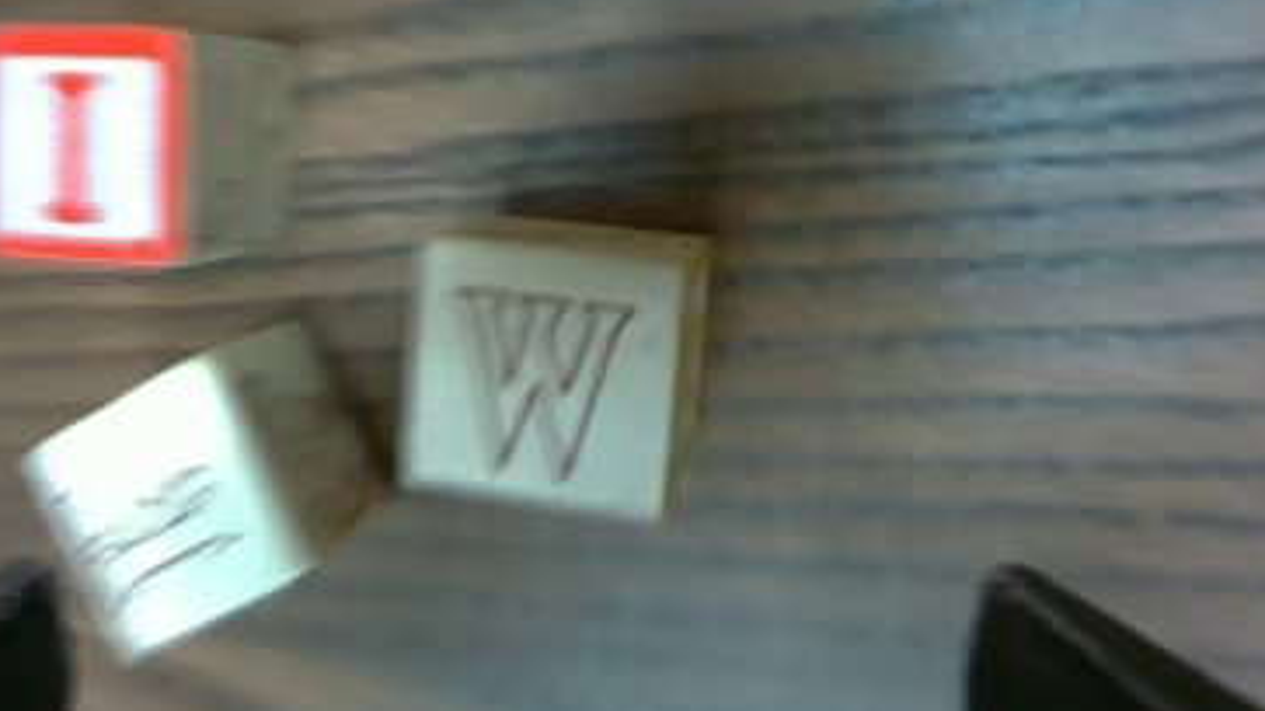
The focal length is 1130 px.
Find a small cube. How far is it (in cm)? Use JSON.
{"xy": [210, 482], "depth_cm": 13.9}
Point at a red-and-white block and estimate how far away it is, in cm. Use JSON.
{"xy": [130, 113], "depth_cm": 13.9}
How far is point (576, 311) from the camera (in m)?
0.126
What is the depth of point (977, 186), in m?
0.142
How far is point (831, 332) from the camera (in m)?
0.148
